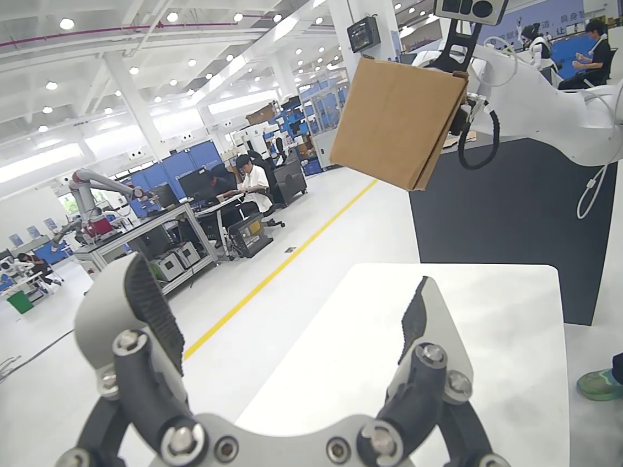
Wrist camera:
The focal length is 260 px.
Q1. How wide does the hand have to open to take the carton at <396, 122>, in millimeters? A rough figure will do. Say it as you would aloud.
A1. Seventy-nine millimetres

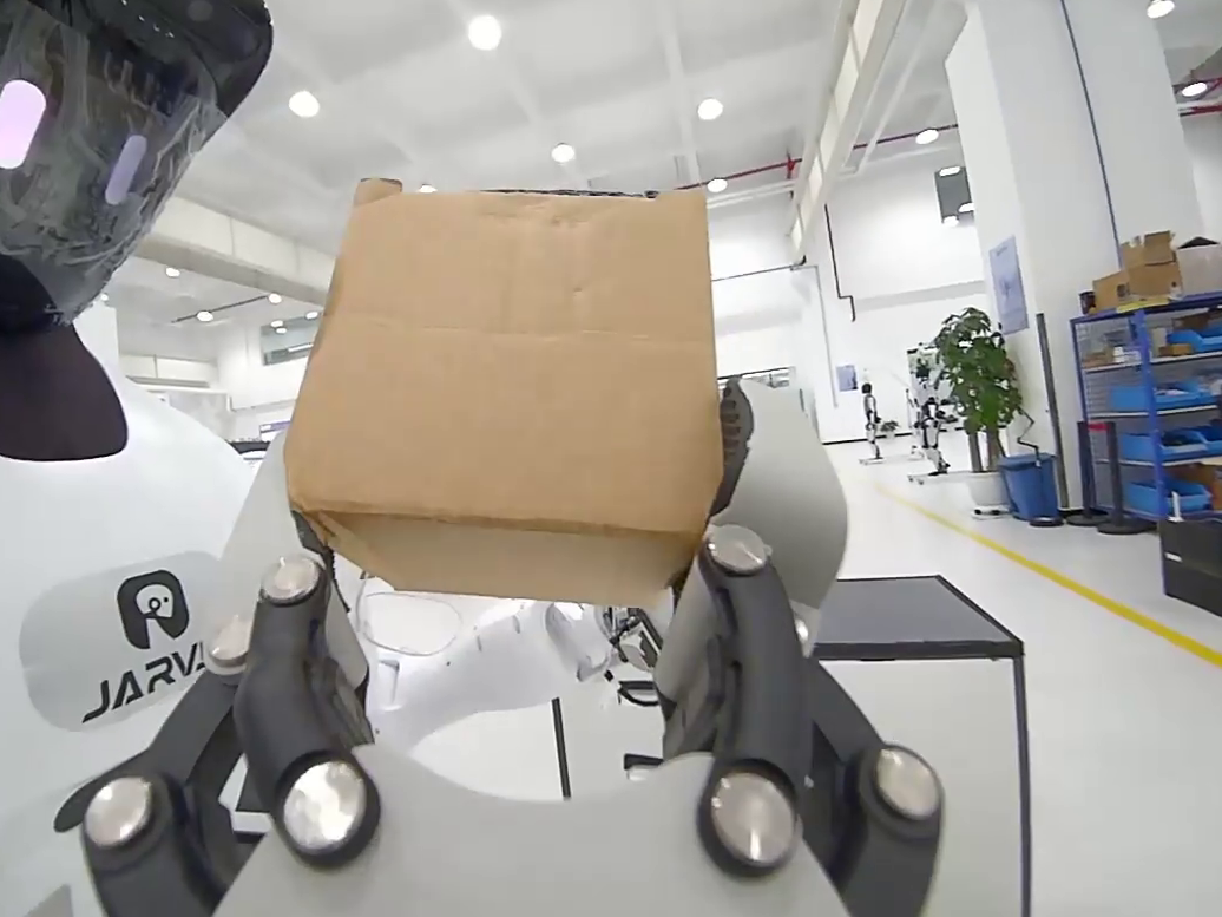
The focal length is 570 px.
Q2. How wide does the hand have to open to take the box at <501, 394>, in millimeters? A rough figure will do. Say it as you would aloud.
A2. Seventy-eight millimetres

